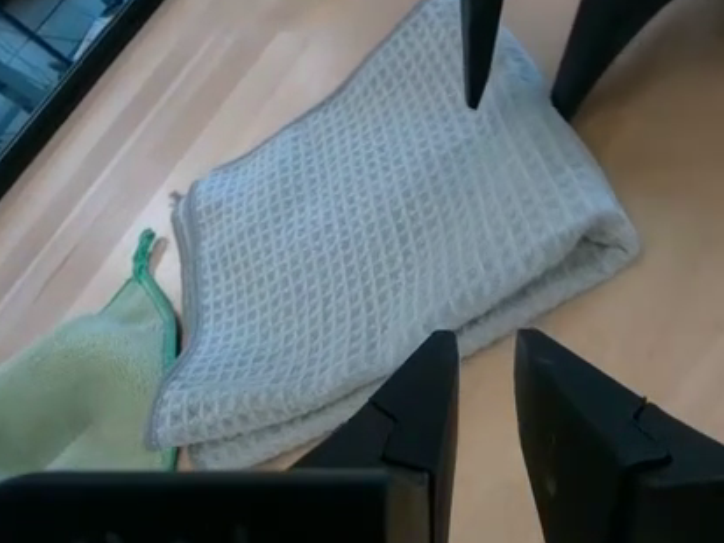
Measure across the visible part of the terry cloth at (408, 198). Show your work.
True size ≈ 20.7 cm
Edge pixels: (185, 322), (557, 116)
Size in pixels = sqrt((557 - 185)^2 + (322 - 116)^2) = 425 px
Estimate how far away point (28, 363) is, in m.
0.277
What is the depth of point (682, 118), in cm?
21.0
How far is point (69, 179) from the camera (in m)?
0.457
